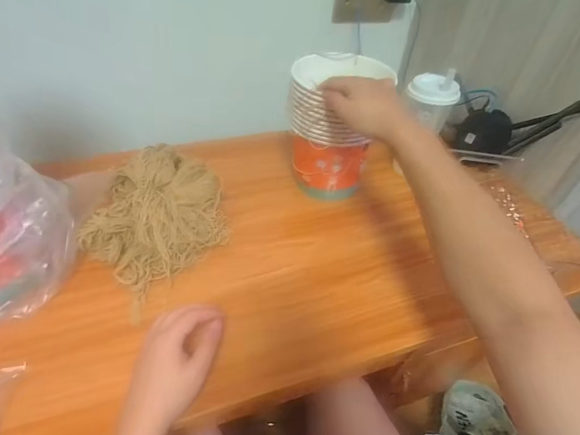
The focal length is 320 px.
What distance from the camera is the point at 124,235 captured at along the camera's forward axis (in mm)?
488

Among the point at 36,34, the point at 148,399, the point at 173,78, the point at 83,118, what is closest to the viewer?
the point at 148,399

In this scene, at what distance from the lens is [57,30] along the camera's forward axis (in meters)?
0.571

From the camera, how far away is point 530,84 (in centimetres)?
61.0

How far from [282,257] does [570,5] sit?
24.59 inches

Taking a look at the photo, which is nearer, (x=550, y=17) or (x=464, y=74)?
(x=550, y=17)

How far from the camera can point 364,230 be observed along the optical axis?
54.1 centimetres

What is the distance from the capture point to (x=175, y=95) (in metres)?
0.750

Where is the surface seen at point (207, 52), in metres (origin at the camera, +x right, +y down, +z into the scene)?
(-0.194, -0.386, 0.750)

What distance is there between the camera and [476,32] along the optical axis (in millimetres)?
687

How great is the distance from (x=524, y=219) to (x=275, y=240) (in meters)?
0.459

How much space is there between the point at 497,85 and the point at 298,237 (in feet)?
1.756

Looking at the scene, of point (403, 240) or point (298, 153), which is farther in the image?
point (298, 153)

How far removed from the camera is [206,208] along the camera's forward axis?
524 millimetres

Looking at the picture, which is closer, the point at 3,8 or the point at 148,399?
the point at 148,399

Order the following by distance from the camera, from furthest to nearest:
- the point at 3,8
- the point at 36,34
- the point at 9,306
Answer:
the point at 36,34, the point at 3,8, the point at 9,306

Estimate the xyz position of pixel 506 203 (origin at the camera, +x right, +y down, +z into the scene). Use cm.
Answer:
(42.0, -2.6, 61.9)

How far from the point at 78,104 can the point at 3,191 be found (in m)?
0.342

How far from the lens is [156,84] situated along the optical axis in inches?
28.47

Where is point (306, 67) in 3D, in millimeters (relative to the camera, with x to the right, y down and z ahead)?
(28, -259, 551)

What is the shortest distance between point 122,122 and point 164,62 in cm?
16.6

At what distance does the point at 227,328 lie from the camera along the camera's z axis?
0.421 meters

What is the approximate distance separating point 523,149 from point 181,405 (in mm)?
729
